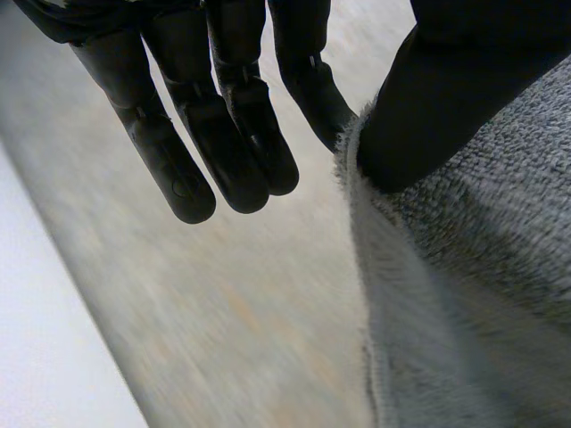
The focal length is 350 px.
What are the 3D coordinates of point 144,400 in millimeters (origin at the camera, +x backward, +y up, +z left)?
(-589, -312, 240)

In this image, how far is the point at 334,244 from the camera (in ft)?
1.934

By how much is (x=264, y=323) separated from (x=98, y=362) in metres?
0.297

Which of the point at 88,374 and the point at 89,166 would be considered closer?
the point at 88,374

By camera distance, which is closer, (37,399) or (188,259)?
(37,399)

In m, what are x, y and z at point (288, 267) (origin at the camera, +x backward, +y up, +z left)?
(-0.598, -0.085, -0.004)

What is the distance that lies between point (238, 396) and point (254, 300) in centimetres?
15.1

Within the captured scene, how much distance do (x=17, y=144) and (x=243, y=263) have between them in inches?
26.76

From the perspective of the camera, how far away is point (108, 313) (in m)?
0.659

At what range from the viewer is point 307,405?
1.740 feet

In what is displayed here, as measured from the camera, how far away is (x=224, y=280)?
2.034ft

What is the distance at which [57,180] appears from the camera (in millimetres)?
785

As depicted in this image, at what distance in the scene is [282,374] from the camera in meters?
0.552

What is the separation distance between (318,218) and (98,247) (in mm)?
452

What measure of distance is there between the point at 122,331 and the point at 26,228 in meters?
0.306

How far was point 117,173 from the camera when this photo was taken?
2.458ft

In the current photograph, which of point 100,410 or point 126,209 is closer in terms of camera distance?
point 100,410

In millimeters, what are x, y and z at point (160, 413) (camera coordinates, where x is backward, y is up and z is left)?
(-579, -328, 211)

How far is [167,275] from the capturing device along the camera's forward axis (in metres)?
0.652

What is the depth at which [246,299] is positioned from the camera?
1.972 feet

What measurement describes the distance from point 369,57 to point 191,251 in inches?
18.69
